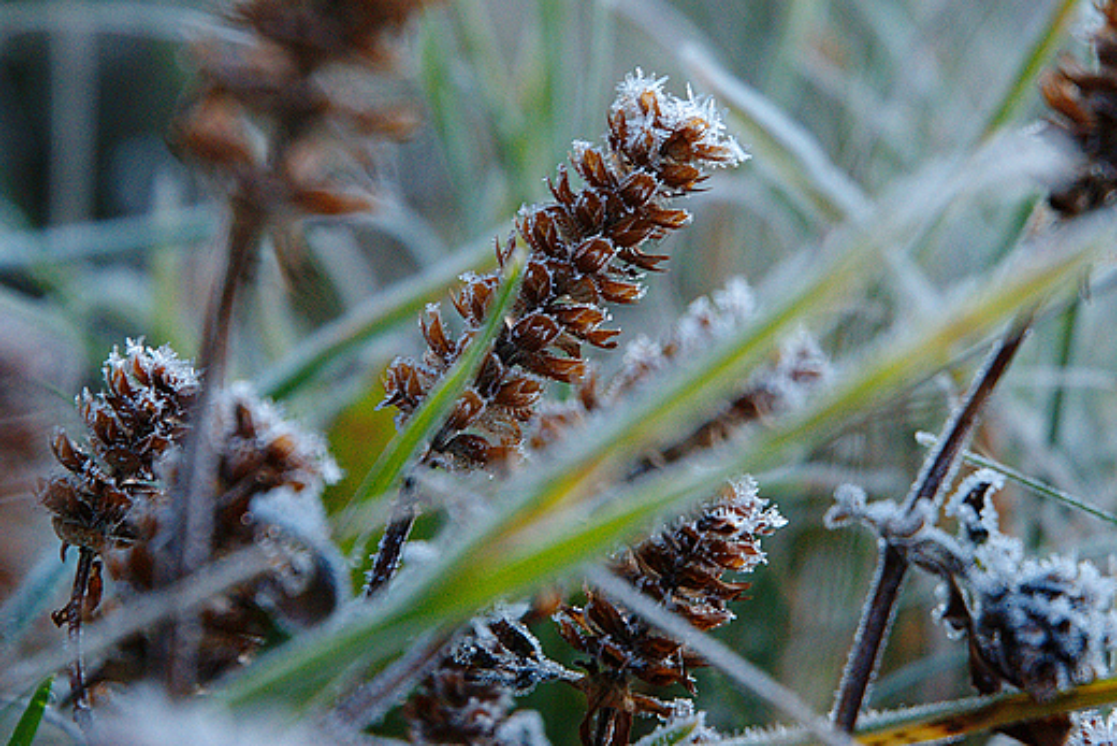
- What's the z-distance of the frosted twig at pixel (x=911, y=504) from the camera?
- Roughly 5.4 inches.
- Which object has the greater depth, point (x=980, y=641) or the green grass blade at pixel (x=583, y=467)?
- Point (x=980, y=641).
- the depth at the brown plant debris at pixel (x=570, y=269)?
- Roughly 5.0 inches.
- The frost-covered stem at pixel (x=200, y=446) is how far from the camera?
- Roughly 4.4 inches.
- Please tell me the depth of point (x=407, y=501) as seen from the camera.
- Roughly 5.2 inches.
